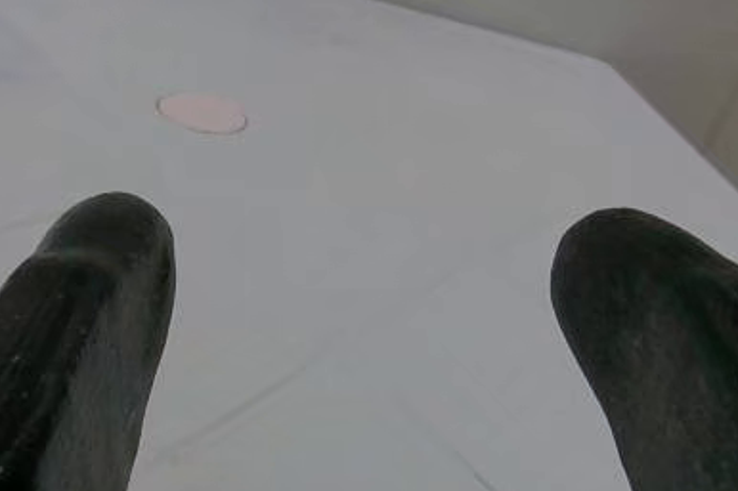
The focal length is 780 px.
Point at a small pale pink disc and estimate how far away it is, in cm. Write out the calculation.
Position in the image: (199, 111)
Opposite edges: (157, 109), (246, 117)
Apparent size = sqrt((246 - 157)^2 + (117 - 109)^2) = 89 px
Real size ≈ 5.0 cm
Depth = focal length * real size / apparent size = 780 * 5.0 / 89 = 43.8 cm
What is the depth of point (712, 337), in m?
0.071
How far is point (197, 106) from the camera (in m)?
0.432
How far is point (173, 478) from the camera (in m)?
0.205
